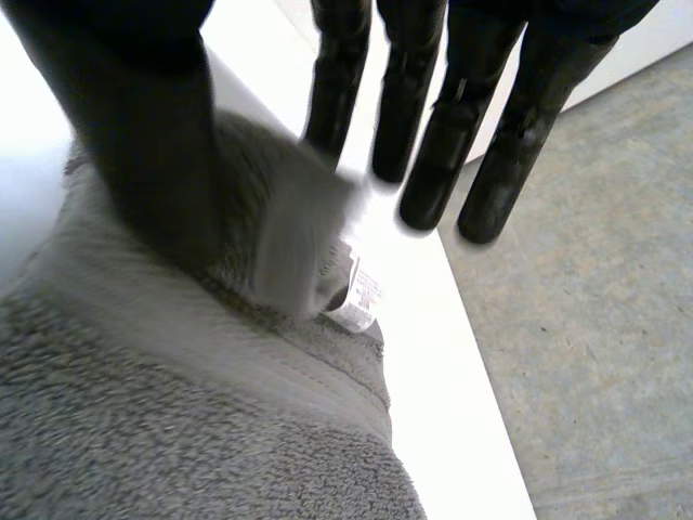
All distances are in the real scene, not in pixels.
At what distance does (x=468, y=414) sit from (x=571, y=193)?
1.391 ft

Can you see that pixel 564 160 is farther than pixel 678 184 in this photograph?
Yes

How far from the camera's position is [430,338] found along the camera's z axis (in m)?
0.489

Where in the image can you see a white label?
(357, 299)

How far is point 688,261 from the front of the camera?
55.7 centimetres

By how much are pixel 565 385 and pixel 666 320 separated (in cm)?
15.0

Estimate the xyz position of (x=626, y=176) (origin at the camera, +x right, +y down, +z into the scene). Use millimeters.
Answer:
(439, -124, 654)

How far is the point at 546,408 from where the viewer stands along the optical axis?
574 mm

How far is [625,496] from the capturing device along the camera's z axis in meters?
0.488

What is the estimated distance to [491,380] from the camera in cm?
63.0

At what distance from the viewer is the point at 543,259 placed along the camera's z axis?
2.194 ft

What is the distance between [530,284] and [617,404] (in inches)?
7.94

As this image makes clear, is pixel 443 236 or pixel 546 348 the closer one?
pixel 546 348

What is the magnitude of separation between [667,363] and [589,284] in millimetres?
137

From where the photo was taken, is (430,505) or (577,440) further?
(577,440)

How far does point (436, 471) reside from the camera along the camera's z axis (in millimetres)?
340

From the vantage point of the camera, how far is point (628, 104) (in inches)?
27.75

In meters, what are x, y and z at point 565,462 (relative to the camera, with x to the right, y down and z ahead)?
(0.282, 0.260, 0.535)

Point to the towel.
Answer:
(164, 412)
